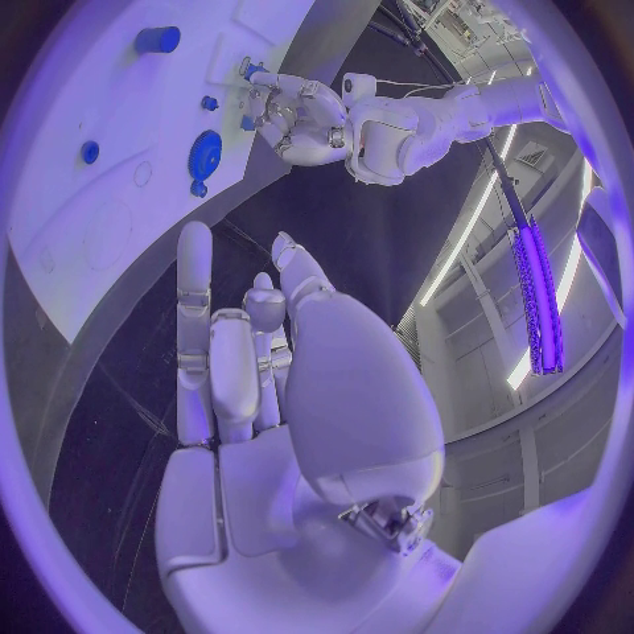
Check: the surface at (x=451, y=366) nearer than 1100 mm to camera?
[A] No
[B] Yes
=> A
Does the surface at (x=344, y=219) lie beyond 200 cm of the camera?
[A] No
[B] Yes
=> A
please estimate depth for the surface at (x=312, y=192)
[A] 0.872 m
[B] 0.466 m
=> A
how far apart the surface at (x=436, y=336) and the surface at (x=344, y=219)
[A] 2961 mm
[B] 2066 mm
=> B
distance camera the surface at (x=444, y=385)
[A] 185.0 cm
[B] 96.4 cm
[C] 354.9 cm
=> A
